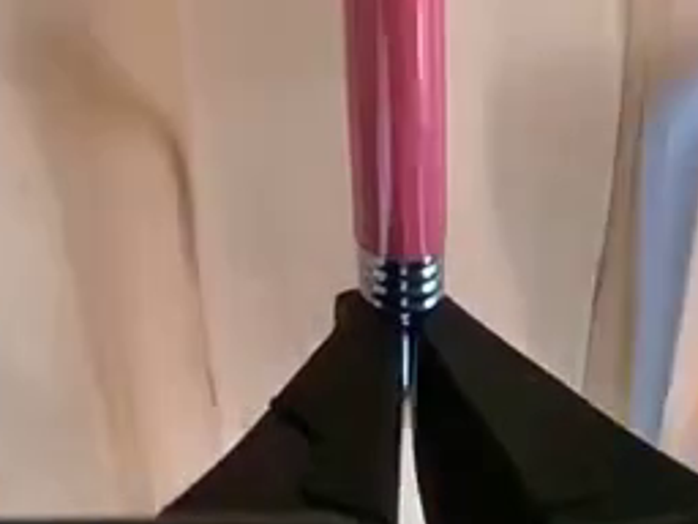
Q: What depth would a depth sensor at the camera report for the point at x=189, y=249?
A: approximately 15.6 centimetres
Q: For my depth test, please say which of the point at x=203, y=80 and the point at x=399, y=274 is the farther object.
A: the point at x=203, y=80
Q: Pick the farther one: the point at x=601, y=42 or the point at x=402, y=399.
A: the point at x=601, y=42
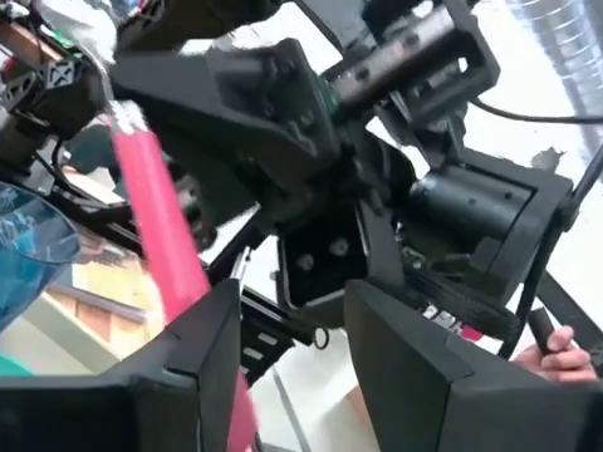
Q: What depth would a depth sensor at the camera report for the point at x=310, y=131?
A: approximately 16.2 centimetres
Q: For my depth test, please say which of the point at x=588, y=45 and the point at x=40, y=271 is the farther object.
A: the point at x=588, y=45
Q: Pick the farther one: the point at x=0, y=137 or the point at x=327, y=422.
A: the point at x=327, y=422
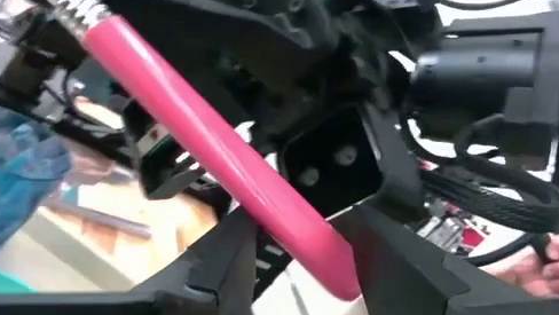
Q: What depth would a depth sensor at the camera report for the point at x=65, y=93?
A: approximately 54.3 centimetres
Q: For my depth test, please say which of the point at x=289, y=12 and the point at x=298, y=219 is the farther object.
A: the point at x=289, y=12
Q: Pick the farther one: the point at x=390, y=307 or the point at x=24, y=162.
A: the point at x=24, y=162
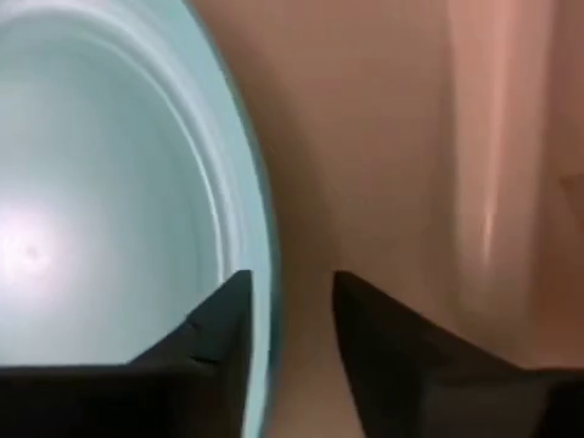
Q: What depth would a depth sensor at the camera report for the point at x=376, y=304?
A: approximately 8.3 centimetres
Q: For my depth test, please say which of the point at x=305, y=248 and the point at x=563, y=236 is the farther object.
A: the point at x=305, y=248
